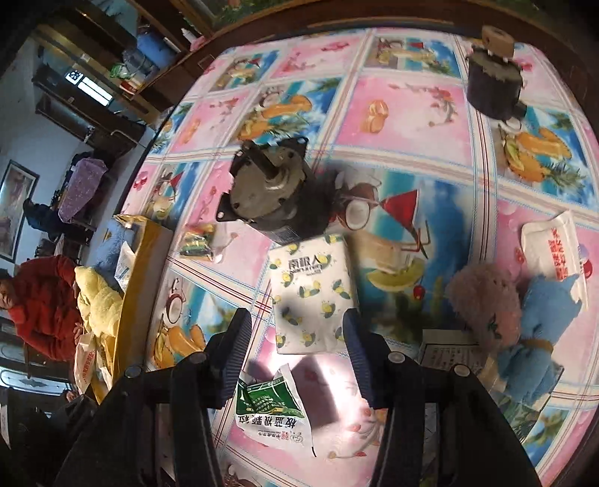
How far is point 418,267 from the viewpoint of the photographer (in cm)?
14.1

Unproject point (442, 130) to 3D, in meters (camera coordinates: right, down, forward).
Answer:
(0.133, -0.112, 0.157)

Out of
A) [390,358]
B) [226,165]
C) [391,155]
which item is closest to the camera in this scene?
[390,358]

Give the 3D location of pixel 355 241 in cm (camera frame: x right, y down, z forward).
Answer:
(4.3, -0.9, 16.4)

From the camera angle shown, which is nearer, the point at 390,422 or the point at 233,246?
the point at 390,422

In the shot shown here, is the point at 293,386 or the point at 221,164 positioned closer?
the point at 293,386

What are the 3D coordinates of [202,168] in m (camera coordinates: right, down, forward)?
(-0.125, -0.114, 0.274)

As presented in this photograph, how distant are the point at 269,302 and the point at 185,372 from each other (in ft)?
0.38

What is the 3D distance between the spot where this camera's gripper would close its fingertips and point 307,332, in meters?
0.02

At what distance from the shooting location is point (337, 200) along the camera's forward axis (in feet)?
0.59

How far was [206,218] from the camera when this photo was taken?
239 mm

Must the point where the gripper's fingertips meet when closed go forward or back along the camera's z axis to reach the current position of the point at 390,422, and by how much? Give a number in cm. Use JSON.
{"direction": "back", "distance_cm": 8.0}

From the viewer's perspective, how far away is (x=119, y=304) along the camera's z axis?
0.764ft

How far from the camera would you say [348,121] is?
0.653 ft

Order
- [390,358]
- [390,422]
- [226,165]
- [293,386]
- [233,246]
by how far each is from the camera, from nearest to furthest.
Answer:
[390,422]
[390,358]
[293,386]
[233,246]
[226,165]

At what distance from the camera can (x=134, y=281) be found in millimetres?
212

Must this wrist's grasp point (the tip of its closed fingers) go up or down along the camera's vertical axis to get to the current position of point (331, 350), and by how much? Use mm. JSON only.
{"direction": "down", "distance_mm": 25}

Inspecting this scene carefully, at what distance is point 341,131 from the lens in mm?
198

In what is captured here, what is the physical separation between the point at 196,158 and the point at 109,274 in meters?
0.22

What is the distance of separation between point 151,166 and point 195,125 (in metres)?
0.11

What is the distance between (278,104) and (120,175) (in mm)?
3647

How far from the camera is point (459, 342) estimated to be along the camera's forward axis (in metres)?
0.11

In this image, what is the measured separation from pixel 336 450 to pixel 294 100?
35.8 cm

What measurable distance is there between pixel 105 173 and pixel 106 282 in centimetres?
369.5

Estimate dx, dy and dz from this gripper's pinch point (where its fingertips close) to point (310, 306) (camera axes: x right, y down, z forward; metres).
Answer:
(0.008, -0.002, 0.020)

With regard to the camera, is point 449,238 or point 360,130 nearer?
point 449,238

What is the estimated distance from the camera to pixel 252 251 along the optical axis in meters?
0.20
